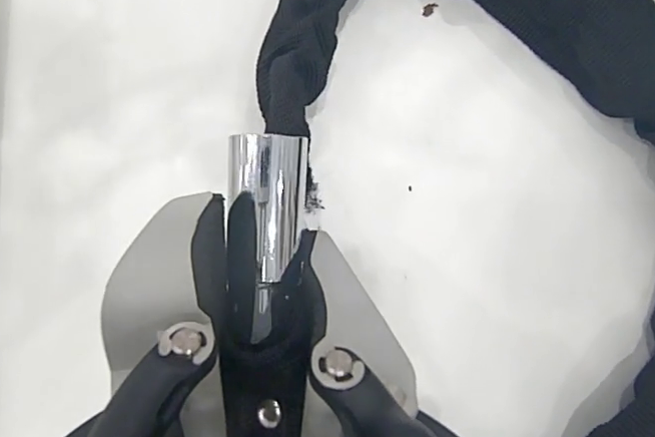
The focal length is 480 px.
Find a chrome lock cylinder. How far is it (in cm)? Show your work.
Position in the image: (267, 189)
Edges: (261, 336), (269, 134)
Size in the image = √((269 - 261)² + (336 - 134)²) = 202 px
Physical size ≈ 4.9 cm
Depth = focal length × physical size / size in the image = 480 × 4.9 / 202 = 11.6 cm
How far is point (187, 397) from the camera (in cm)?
8.4
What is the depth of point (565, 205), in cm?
15.3
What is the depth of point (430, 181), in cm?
15.6
